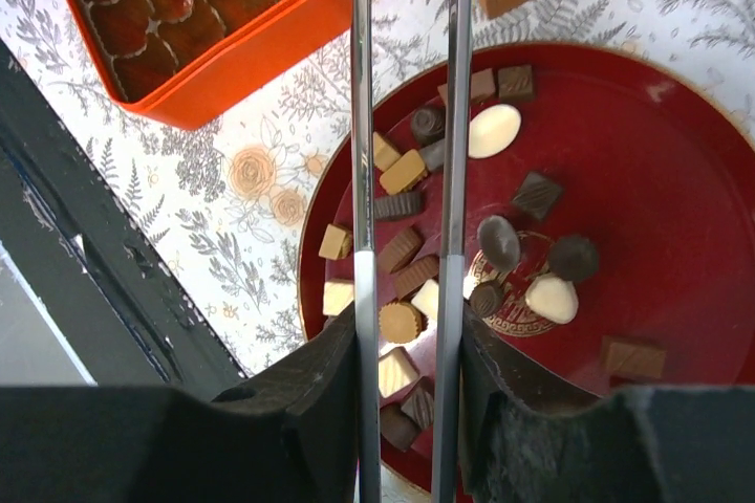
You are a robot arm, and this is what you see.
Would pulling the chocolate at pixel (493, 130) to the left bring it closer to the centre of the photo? yes
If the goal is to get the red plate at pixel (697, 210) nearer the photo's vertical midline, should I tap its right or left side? right
